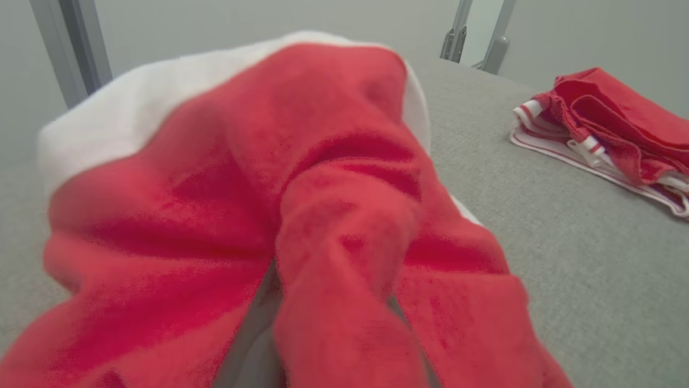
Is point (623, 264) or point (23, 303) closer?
point (23, 303)

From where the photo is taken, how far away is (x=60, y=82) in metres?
0.464

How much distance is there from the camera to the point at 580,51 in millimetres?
939

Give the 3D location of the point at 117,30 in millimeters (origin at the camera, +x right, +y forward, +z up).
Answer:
(-297, 495, 214)

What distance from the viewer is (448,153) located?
0.290m

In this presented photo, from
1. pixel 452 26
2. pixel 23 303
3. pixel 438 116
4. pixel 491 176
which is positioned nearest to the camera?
pixel 23 303

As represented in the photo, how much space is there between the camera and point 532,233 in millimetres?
226

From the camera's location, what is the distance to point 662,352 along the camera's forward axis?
0.574ft

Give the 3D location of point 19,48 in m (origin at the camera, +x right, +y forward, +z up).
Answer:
(-0.366, 0.414, 0.164)

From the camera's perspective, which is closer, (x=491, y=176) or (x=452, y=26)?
(x=491, y=176)

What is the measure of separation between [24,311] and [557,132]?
352 millimetres

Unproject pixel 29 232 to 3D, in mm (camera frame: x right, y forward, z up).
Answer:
(-160, 183, -19)

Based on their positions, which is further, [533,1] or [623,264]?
[533,1]

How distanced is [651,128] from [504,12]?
90.5 centimetres

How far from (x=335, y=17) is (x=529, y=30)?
55.2 cm

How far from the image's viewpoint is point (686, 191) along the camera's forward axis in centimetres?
26.8

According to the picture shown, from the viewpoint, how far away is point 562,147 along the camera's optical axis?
313 mm

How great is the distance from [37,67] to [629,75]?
109.8 cm

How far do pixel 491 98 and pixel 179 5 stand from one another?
0.438 meters

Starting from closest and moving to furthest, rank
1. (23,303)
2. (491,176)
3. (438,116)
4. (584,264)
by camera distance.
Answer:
(23,303) → (584,264) → (491,176) → (438,116)

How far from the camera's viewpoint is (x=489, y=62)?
3.588ft

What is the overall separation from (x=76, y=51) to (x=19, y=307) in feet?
1.447

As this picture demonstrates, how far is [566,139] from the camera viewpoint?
30.8cm
